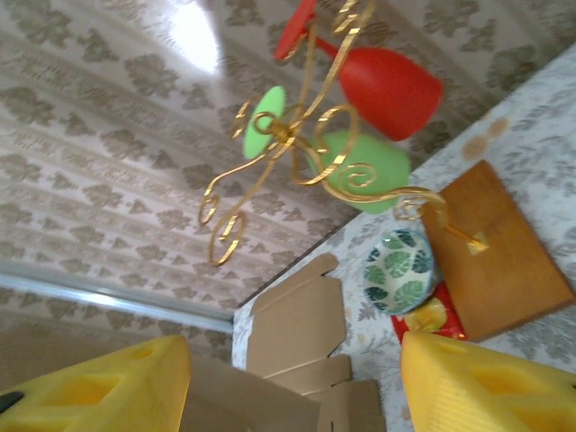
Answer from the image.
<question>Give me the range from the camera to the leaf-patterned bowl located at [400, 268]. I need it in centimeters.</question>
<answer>54.0 cm</answer>
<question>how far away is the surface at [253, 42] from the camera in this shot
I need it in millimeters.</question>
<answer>445 mm</answer>
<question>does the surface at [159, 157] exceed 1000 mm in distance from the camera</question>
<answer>no</answer>
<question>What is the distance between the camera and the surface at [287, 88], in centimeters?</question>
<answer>49.7 cm</answer>
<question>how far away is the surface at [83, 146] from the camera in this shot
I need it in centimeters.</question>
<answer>56.0 cm</answer>
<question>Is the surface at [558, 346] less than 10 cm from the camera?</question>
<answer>no</answer>
